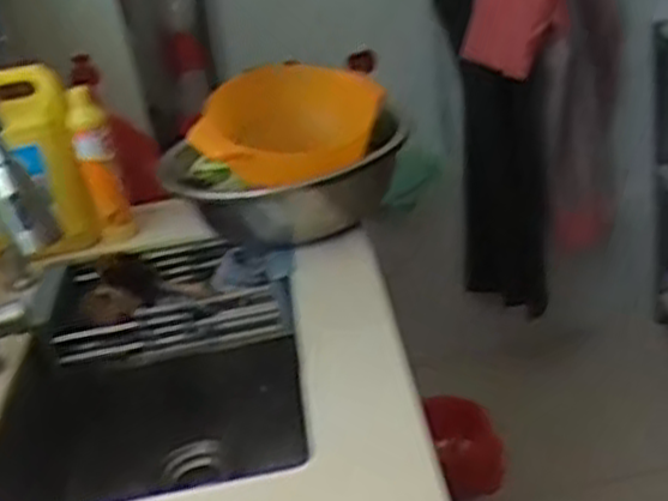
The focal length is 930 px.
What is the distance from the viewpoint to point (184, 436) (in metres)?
1.38

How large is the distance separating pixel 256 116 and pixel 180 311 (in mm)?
313

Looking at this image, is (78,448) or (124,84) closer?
(78,448)

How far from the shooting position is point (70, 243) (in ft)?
4.52

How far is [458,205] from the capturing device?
1.89 metres

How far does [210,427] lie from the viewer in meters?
1.40

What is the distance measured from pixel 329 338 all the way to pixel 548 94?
84.9 cm

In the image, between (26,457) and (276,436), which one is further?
(276,436)

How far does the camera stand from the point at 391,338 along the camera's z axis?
3.290 feet

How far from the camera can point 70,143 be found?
1.31m

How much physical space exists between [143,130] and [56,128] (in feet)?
1.36

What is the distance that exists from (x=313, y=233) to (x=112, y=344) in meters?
0.31

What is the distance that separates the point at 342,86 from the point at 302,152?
0.587ft

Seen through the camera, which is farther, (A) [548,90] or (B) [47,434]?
(A) [548,90]

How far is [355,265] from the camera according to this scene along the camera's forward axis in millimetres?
1175

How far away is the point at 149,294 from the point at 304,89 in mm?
375

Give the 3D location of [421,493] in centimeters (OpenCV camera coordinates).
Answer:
(7.4, 20.7, 78.7)

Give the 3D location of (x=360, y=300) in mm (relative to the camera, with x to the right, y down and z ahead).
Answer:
(31, 58, 1089)

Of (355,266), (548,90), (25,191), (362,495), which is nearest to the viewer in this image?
(362,495)

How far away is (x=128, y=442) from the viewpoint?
135.2cm

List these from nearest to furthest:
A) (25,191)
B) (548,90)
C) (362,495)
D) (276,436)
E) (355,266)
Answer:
(362,495) → (25,191) → (355,266) → (276,436) → (548,90)

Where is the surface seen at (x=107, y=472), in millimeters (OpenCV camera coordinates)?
(-323, 317, 1341)

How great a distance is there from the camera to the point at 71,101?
1280 mm
